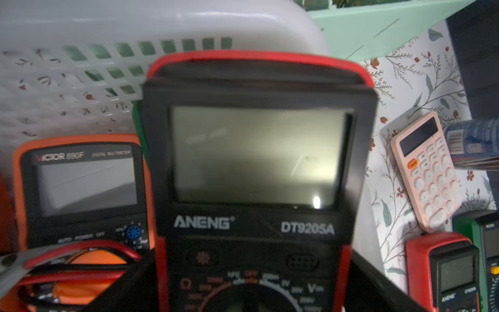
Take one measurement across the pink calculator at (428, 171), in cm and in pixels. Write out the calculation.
Real span ≈ 14.0 cm
Opposite edges: (411, 123), (445, 220)
Apparent span = √((445 − 411)² + (220 − 123)²) = 103 px
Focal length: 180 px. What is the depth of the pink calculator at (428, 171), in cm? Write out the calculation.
Distance = focal length × real span / apparent span = 180 × 14.0 / 103 = 24.5 cm
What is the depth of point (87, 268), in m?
0.10
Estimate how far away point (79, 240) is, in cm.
11.0
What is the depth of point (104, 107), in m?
0.12
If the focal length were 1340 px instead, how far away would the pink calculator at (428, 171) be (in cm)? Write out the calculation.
Distance = focal length × real span / apparent span = 1340 × 14.0 / 103 = 182.1 cm
